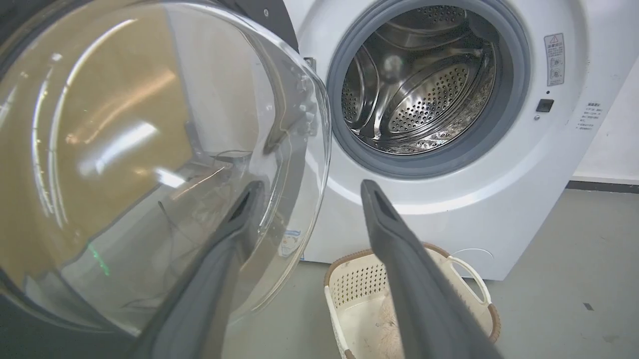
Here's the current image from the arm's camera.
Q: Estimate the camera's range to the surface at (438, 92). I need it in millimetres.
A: 738 millimetres.
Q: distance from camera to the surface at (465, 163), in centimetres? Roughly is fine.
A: 47 centimetres.
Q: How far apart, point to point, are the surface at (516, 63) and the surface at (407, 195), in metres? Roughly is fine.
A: 0.30 metres.
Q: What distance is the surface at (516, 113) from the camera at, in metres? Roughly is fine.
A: 0.41 metres.
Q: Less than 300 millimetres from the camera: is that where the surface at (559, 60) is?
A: No.
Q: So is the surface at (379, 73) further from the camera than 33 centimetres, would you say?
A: Yes.
